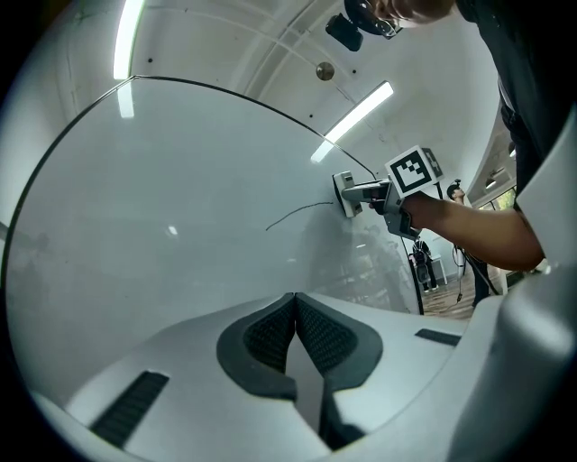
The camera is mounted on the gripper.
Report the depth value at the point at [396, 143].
216 cm

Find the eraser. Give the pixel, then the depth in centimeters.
[352, 209], 31 cm

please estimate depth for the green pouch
not visible

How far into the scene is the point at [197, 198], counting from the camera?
17 cm

